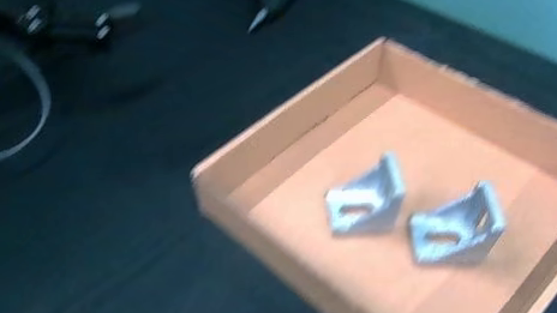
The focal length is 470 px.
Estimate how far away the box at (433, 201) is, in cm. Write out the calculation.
Real span ≈ 20.2 cm
Edges: (300, 93), (552, 299)
Span in pixels = √((552 − 300)² + (299 − 93)²) = 325 px
Depth = focal length × real span / span in pixels = 470 × 20.2 / 325 = 29.2 cm
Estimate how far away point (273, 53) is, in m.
0.442
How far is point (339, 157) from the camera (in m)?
0.354
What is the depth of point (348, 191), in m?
0.326
